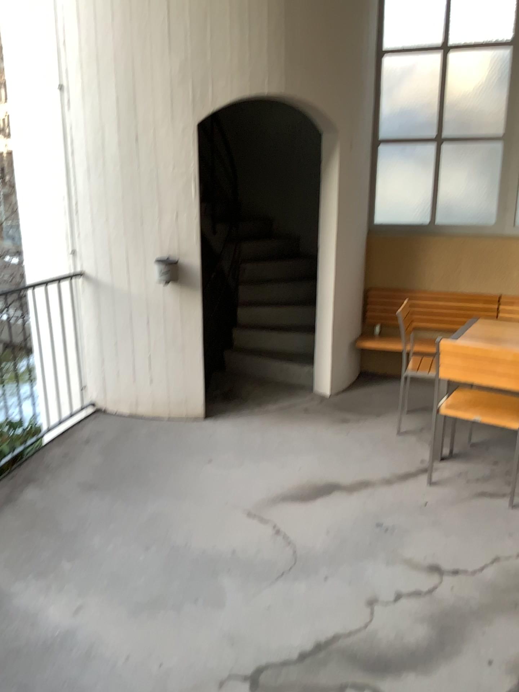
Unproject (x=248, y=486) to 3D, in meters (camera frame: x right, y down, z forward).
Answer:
(-0.05, 0.82, 3.19)

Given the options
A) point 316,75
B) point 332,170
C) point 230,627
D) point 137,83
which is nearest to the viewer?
point 230,627

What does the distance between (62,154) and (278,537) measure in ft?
9.42

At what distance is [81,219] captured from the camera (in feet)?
12.9

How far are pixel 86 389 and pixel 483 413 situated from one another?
2.79m

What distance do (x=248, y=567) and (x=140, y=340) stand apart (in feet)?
6.45

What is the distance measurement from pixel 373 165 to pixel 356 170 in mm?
366

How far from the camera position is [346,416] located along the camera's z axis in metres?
4.20

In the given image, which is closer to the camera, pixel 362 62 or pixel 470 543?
pixel 470 543

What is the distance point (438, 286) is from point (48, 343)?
316 centimetres

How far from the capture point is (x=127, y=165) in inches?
146

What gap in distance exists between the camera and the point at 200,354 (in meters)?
3.99

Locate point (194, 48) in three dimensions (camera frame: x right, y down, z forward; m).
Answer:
(-0.39, -1.78, 3.53)

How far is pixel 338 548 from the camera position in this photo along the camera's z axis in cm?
263

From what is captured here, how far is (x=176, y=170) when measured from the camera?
3691 millimetres

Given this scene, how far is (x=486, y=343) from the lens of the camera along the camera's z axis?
10.2 ft

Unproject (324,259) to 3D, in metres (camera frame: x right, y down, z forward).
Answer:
(0.51, -0.61, 4.46)

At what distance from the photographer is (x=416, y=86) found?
4.70 metres

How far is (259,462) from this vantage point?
3475mm

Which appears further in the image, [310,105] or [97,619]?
[310,105]

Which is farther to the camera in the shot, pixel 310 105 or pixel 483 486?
pixel 310 105

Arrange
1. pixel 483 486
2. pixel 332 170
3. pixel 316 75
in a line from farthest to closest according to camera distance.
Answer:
pixel 332 170 → pixel 316 75 → pixel 483 486

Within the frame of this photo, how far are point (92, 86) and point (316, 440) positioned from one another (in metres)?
2.70
